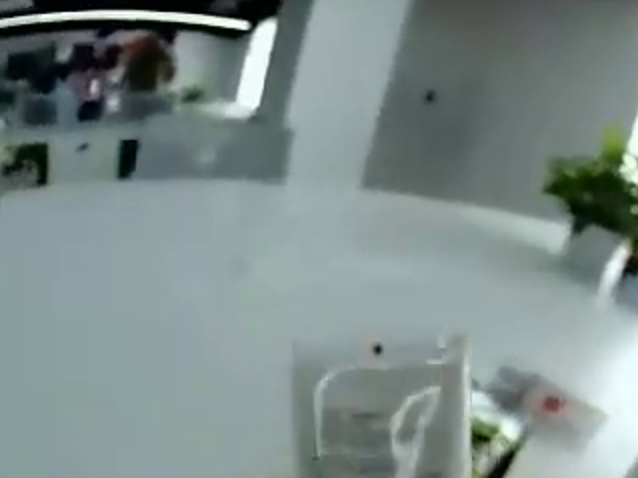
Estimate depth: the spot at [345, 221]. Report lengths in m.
0.849 meters.
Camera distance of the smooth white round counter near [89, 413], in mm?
251 millimeters.
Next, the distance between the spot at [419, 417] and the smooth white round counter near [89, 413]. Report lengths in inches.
10.3 inches.
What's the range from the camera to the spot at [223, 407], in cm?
28.4 centimeters.
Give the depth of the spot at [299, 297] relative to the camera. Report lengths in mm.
481 millimeters.
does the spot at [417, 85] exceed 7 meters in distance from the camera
No.
